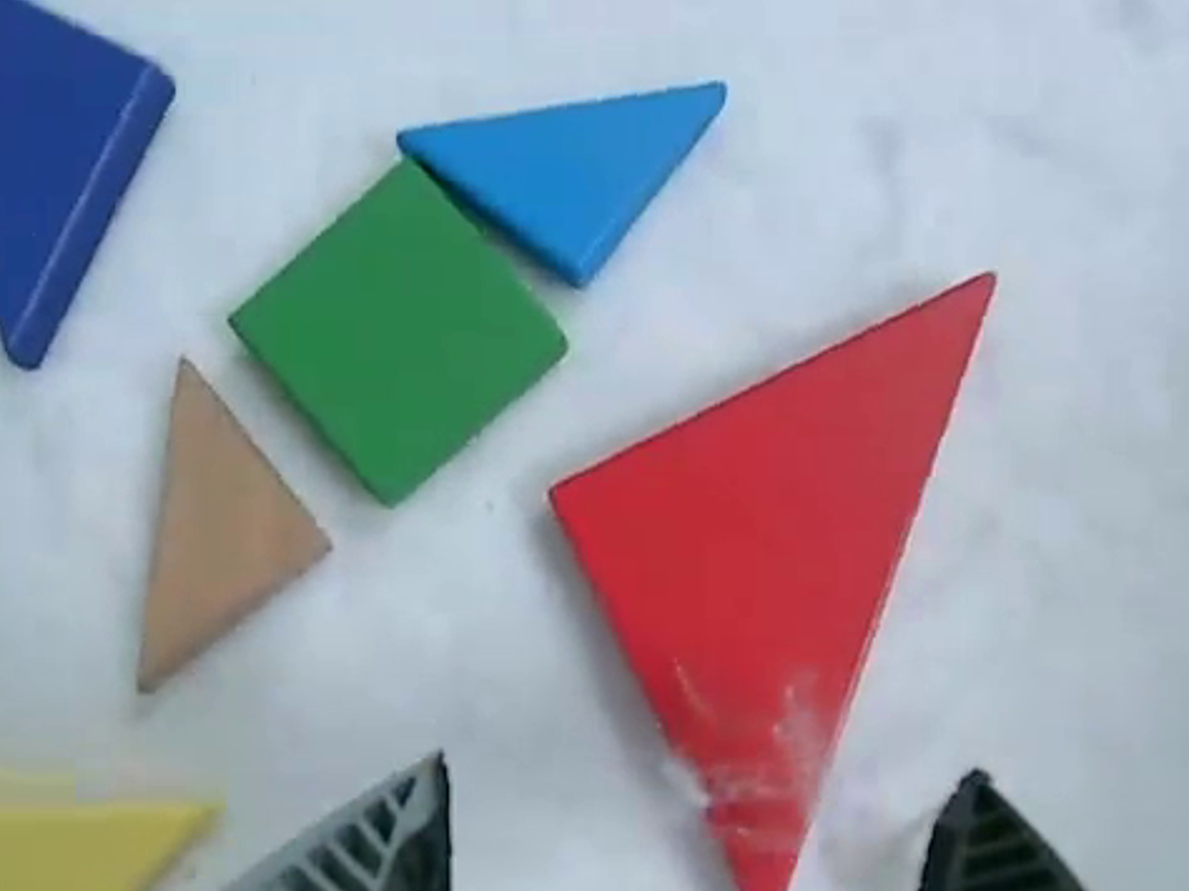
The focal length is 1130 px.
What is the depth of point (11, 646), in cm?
17.0
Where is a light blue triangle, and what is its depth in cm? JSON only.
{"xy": [573, 166], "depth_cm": 15.5}
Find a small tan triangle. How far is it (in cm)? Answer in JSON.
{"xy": [219, 520], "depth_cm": 16.0}
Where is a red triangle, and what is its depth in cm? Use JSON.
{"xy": [793, 560], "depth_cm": 15.5}
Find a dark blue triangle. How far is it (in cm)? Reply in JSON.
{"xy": [36, 144], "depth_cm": 16.1}
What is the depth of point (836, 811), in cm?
15.8
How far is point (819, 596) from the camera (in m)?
0.155
